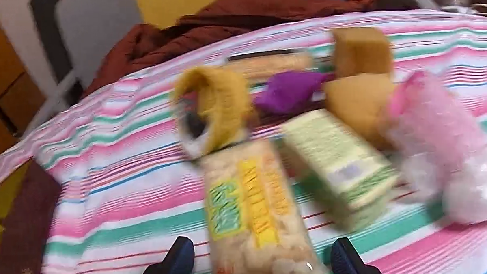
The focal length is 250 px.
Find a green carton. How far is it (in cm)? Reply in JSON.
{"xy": [339, 162], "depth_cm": 11.8}
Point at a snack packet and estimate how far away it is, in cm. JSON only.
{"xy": [258, 219], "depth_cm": 11.8}
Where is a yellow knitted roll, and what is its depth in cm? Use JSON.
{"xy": [214, 109], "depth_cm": 14.1}
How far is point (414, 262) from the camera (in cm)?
10.4
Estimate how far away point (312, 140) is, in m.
0.132
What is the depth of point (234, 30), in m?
0.416
